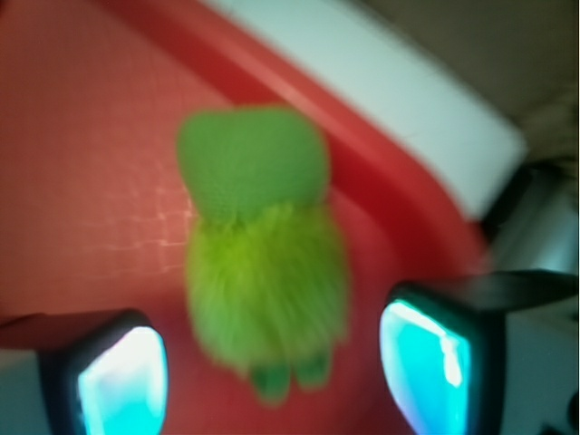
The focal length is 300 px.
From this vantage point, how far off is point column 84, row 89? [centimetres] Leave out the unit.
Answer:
10.0
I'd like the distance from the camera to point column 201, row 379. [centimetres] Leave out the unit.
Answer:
9.5
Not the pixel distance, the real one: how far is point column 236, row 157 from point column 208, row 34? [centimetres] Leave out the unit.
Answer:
4.2
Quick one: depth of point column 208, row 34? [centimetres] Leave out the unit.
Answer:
8.8
